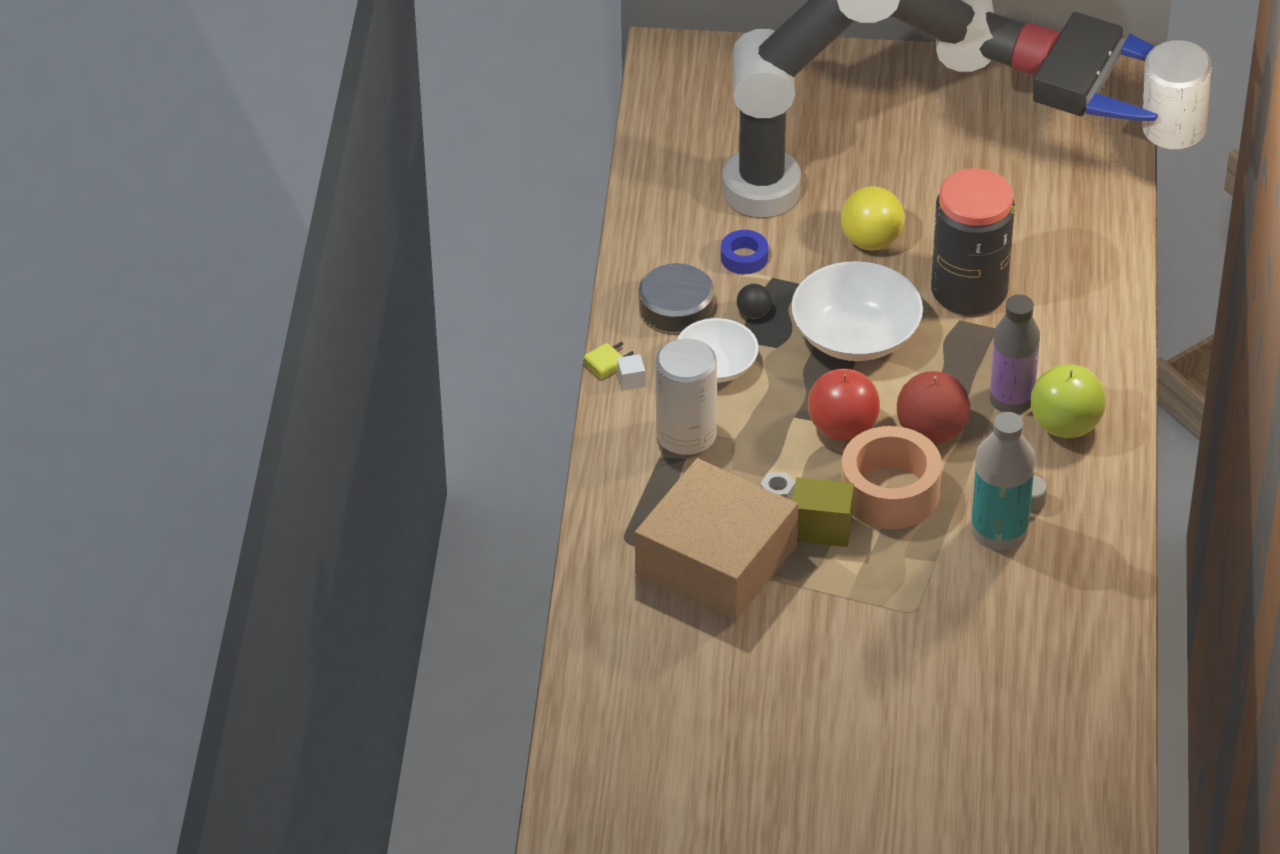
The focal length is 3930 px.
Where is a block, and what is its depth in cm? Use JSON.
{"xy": [824, 511], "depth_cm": 415.8}
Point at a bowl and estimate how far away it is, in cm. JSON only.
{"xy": [857, 310], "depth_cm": 443.3}
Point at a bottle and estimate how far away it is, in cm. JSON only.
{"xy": [1003, 485], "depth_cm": 411.5}
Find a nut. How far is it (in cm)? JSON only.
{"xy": [779, 482], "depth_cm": 424.9}
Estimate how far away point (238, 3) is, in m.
6.178
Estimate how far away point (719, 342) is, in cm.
439.7
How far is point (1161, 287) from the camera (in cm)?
572.1
